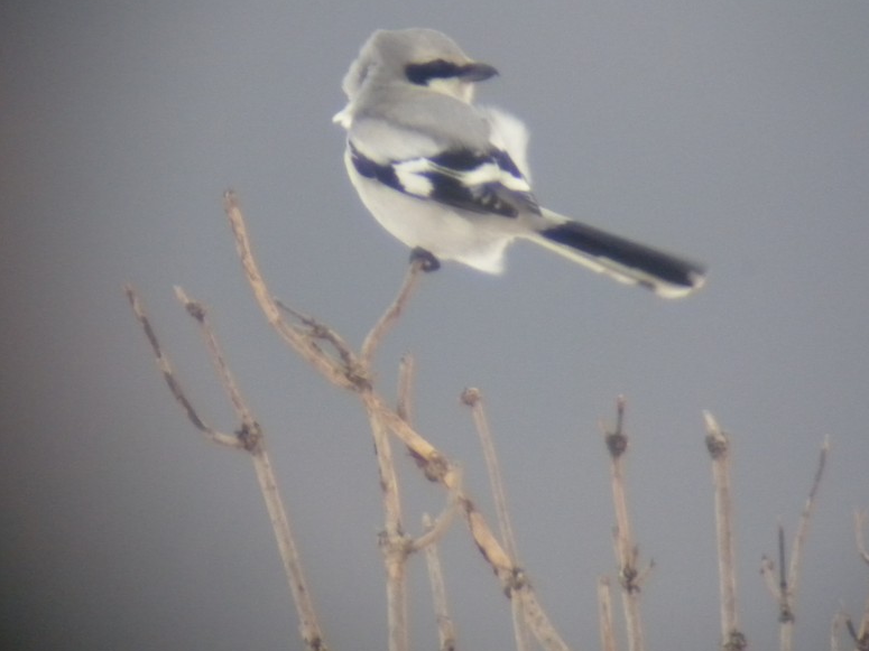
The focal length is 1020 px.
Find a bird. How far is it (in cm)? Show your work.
Location: (465, 168)
Edges: (344, 77), (683, 295)
Apparent span = √((683 − 344)² + (295 − 77)²) = 403 px
Real span ≈ 19.0 cm
Distance = focal length × real span ÷ apparent span = 1020 × 19.0 ÷ 403 = 48.1 cm
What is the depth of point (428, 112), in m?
0.498
